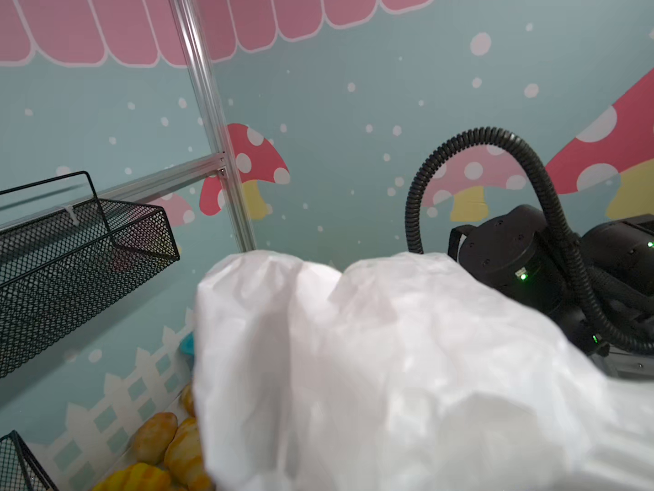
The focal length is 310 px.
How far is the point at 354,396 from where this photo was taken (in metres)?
0.069

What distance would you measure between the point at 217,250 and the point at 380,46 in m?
0.566

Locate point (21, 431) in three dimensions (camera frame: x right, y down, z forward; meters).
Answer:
(-0.432, 0.244, 0.466)

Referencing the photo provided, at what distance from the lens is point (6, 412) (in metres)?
0.450

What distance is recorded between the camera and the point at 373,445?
0.064 m

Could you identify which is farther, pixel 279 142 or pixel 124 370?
pixel 279 142

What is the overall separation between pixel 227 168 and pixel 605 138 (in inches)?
29.56

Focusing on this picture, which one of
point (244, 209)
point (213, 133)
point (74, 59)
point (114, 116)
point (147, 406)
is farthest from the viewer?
point (244, 209)

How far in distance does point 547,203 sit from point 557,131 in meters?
0.469

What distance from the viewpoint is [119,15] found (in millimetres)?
550

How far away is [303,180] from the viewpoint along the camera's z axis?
716 mm

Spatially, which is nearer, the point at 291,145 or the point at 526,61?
the point at 526,61

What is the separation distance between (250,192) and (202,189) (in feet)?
0.379

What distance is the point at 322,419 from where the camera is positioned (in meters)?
0.072

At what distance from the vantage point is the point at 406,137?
1.909 feet

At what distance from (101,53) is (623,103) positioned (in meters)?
0.853

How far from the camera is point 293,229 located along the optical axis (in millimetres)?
788

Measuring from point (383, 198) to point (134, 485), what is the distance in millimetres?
628

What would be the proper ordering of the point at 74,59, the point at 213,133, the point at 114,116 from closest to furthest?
1. the point at 74,59
2. the point at 114,116
3. the point at 213,133

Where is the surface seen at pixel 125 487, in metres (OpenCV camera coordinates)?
(-0.310, 0.346, 0.506)

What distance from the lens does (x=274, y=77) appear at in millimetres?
638

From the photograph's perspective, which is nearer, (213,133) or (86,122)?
(86,122)

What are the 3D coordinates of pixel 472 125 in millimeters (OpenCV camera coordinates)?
(261, -202, 529)
